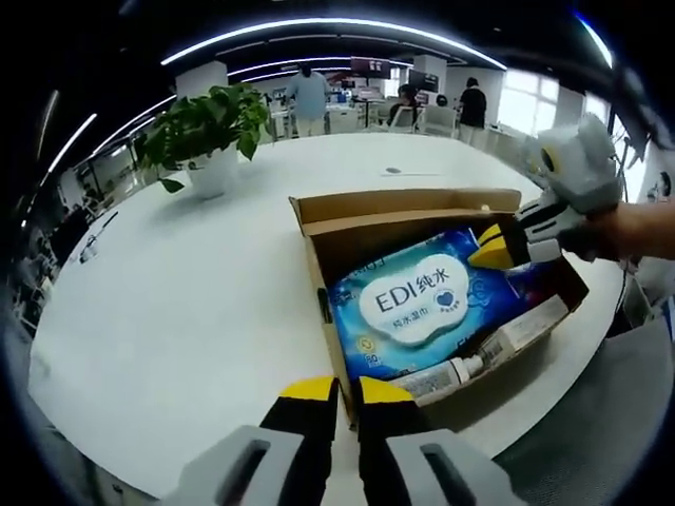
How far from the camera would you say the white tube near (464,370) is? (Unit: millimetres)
approximately 161 millimetres
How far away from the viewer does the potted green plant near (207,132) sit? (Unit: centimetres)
approximately 32.1 centimetres
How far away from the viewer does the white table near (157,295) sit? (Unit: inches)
approximately 10.1 inches
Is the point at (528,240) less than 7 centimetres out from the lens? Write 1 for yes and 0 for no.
0
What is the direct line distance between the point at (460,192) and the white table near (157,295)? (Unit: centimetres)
approximately 56.2 centimetres
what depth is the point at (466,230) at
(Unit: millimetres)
approximately 218 millimetres
